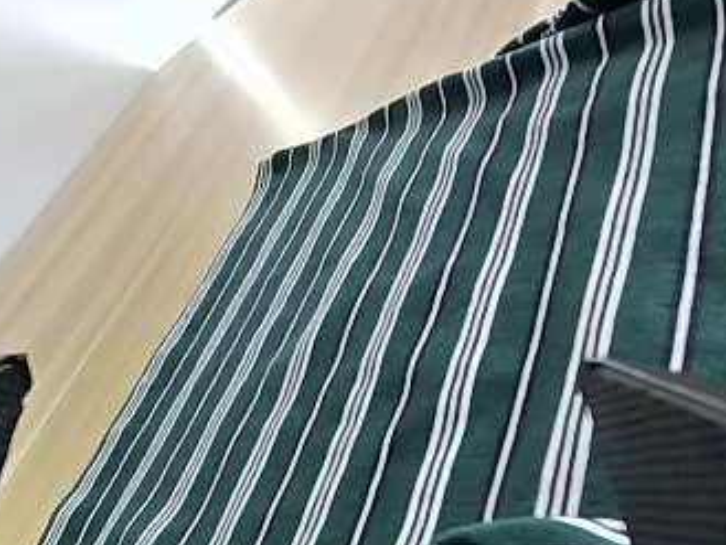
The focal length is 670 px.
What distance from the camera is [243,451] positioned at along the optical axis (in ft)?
0.80

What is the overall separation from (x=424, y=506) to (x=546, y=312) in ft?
0.21

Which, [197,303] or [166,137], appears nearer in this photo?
[197,303]

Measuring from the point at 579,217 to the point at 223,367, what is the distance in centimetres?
16.3

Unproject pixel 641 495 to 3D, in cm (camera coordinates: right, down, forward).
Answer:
(3.3, 2.7, 8.3)

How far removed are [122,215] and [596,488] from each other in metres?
0.44

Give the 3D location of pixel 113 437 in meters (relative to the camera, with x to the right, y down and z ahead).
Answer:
(-0.121, 0.081, 0.312)

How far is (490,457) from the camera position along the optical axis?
173 millimetres

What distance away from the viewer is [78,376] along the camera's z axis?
38.0 cm

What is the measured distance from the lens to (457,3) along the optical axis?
1.236 ft

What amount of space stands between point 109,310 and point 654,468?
0.38m

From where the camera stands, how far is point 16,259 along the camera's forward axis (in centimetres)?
64.4

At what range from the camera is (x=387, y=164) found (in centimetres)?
31.1

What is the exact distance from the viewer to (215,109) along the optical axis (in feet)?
1.77

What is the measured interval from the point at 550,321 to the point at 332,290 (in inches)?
4.27

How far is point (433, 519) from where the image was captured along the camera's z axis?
0.17m

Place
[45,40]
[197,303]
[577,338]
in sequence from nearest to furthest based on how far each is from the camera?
[577,338]
[197,303]
[45,40]

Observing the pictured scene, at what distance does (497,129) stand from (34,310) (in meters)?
0.39

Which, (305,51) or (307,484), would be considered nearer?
(307,484)

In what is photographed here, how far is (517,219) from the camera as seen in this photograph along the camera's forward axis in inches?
9.02

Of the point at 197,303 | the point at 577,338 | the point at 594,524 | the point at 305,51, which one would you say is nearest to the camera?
the point at 594,524

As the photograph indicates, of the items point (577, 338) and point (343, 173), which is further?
point (343, 173)

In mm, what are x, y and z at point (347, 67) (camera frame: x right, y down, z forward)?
(-11, -129, 426)
